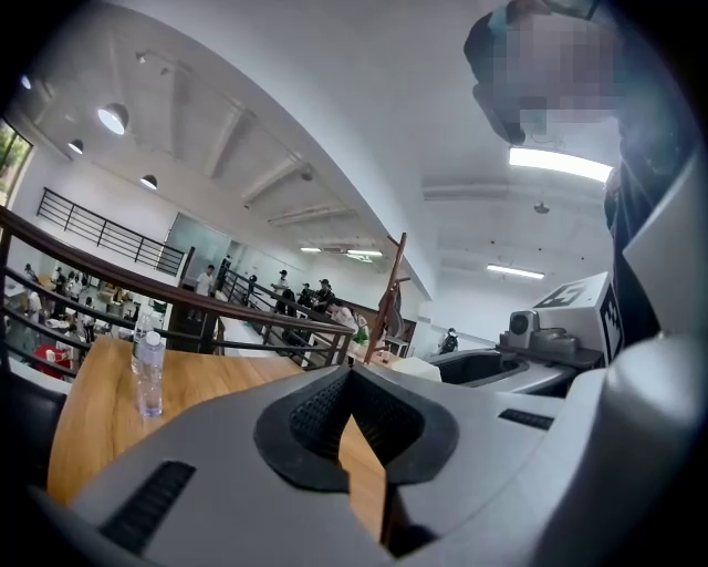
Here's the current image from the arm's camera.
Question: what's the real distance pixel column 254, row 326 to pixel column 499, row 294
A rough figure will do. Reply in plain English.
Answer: It comes to 5.9 m.

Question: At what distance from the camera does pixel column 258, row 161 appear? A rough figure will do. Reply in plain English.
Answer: 3.0 m, roughly.

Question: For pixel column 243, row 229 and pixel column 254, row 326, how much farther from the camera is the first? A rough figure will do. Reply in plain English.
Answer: Around 2.2 m deeper.

